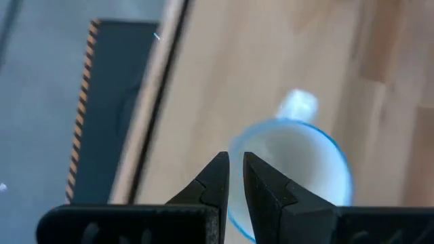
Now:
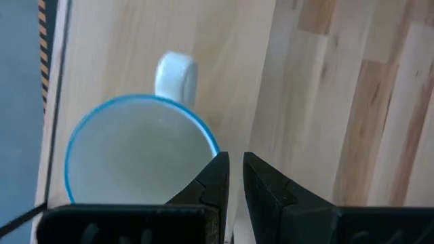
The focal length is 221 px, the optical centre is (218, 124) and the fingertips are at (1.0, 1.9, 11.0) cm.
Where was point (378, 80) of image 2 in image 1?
[433, 126]
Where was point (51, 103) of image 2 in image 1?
[139, 121]
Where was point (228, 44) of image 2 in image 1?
[308, 84]
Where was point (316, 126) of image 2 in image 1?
[376, 161]
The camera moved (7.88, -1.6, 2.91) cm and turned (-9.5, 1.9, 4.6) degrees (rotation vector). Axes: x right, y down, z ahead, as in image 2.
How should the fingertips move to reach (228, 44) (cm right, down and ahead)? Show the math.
Match in image 1: (308, 84)
Lens distortion: small
Corrected for the turn = (308, 84) rotated by (9.5, -1.9, -4.6) degrees = (299, 38)
Disparity in x = 299 - 228 = 71 px
Pixels from centre = 299 - 218 = 81 px
Depth = (focal length * move right - pixels from centre * move ahead) / disparity = (221 * 7.88 - 81 * 2.91) / 71 = (1741.48 - 235.71) / 71 = 1505.77 / 71 = 21.2 cm
Right of the camera = (x - centre x) * depth / focal length = (228 - 218) * 21.2 / 221 = 1.0 cm
Down from the camera = (y - centre y) * depth / focal length = (44 - 124) * 21.2 / 221 = -7.7 cm
From the fingertips = (right, down, depth) - fingertips = (1.0, -7.7, 21.2) - (1.0, 1.9, 11.0) = (0.0, -9.6, 10.2) cm
Would the fingertips close on that exact spot? no
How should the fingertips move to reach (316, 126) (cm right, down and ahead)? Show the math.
Match in image 1: (376, 161)
Lens distortion: small
Corrected for the turn = (376, 161) rotated by (9.5, -1.9, -4.6) degrees = (365, 112)
Disparity in x = 365 - 316 = 49 px
Pixels from centre = 365 - 218 = 147 px
Depth = (focal length * move right - pixels from centre * move ahead) / disparity = (221 * 7.88 - 147 * 2.91) / 49 = (1741.48 - 427.77) / 49 = 1313.71 / 49 = 26.8 cm
Right of the camera = (x - centre x) * depth / focal length = (316 - 218) * 26.8 / 221 = 11.9 cm
Down from the camera = (y - centre y) * depth / focal length = (126 - 124) * 26.8 / 221 = 0.2 cm
From the fingertips = (right, down, depth) - fingertips = (11.9, 0.2, 26.8) - (1.0, 1.9, 11.0) = (10.9, -1.7, 15.8) cm
Would the fingertips close on that exact spot? no
